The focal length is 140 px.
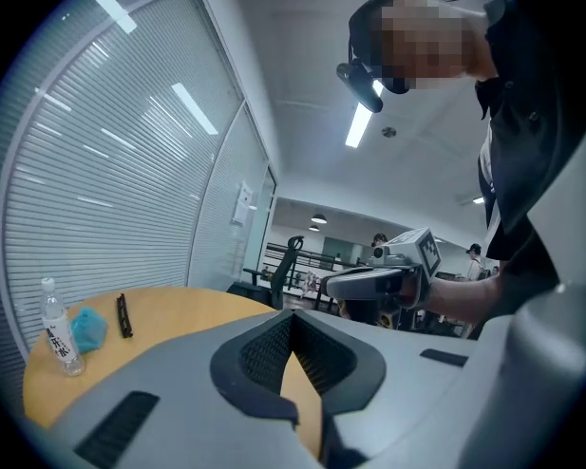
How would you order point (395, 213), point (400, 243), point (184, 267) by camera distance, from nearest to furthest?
point (400, 243) → point (184, 267) → point (395, 213)

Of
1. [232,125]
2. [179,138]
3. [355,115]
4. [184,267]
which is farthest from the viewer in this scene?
[355,115]

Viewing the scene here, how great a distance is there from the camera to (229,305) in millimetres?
675

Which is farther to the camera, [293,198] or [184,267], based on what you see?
[293,198]

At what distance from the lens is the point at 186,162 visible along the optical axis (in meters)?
0.74

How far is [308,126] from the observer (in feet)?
7.24

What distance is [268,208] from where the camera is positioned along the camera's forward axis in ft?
9.54

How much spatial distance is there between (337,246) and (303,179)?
2.35m

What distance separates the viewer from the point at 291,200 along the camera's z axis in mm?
3195

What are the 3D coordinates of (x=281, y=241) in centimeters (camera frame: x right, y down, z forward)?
(-35.7, 22.4, 447.0)

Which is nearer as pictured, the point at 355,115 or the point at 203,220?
the point at 203,220

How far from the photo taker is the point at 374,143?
7.178 ft

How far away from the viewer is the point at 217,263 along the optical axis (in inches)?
53.86

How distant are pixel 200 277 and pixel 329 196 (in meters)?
2.88

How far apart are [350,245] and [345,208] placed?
1761mm

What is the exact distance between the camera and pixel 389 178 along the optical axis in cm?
287.9

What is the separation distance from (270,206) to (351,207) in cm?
181.1

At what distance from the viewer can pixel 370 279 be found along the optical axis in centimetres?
14.2

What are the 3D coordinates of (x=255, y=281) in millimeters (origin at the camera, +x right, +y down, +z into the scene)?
(-448, 569, 1651)

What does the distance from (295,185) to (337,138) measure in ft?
4.38

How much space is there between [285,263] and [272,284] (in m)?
0.24

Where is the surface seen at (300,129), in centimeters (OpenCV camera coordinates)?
(14.3, -193.2, 230.4)

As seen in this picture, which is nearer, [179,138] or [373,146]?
[179,138]
